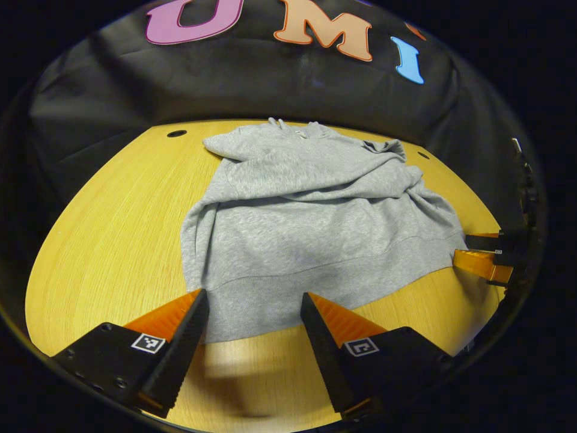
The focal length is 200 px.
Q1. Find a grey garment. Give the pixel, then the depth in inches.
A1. [305, 235], 7.1 in

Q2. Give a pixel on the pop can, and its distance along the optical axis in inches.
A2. Not in this picture.

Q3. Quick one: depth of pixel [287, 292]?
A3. 5.7 in.

